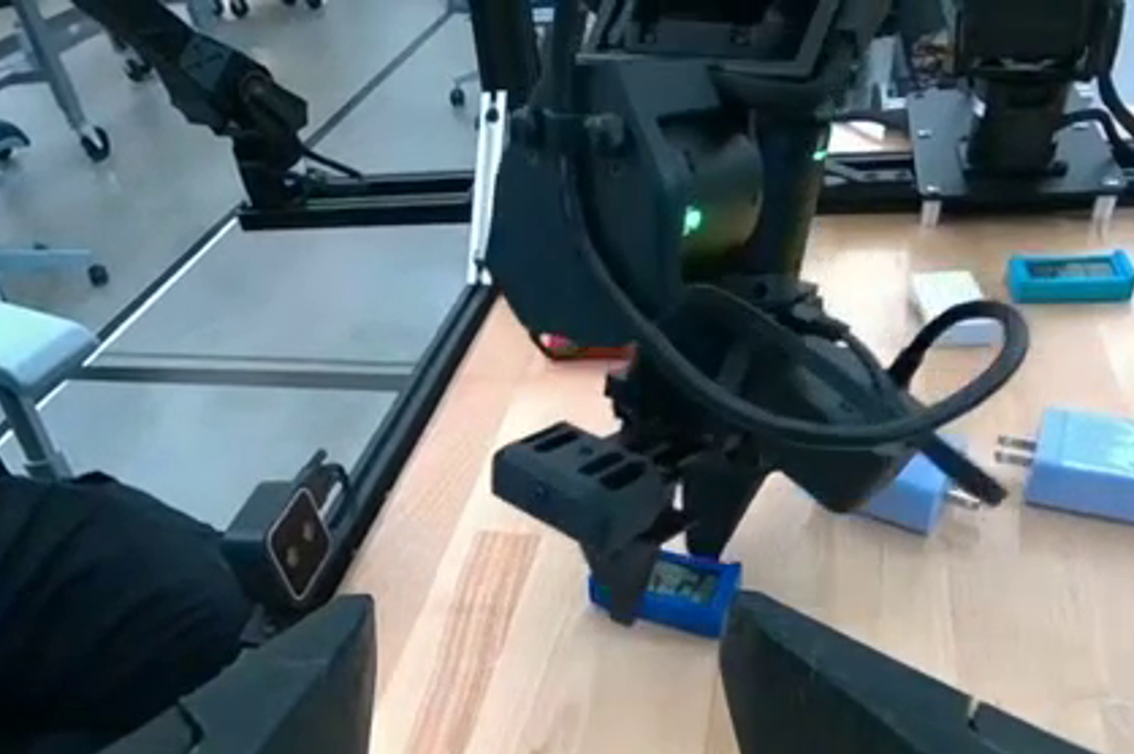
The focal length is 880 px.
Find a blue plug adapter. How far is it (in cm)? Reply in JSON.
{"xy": [1105, 462], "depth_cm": 38.5}
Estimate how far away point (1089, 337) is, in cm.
50.1
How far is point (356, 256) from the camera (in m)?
2.735
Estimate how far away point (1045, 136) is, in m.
0.598
